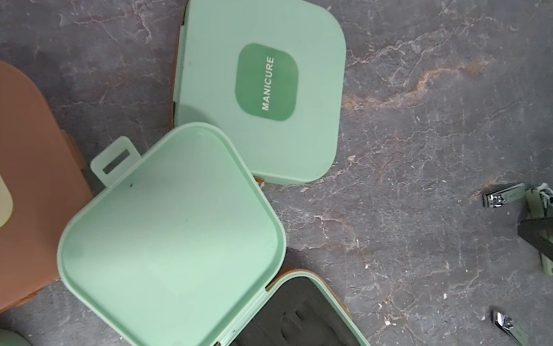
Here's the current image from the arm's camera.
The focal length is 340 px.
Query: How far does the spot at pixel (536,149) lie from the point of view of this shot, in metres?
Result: Around 0.369 m
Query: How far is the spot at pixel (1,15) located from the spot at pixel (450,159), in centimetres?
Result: Around 33.5 cm
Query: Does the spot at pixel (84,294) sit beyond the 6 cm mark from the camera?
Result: Yes
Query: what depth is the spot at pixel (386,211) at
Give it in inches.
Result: Around 11.0 in
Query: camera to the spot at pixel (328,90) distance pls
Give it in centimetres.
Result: Around 22.9 cm
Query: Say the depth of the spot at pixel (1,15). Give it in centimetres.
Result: Around 17.1 cm
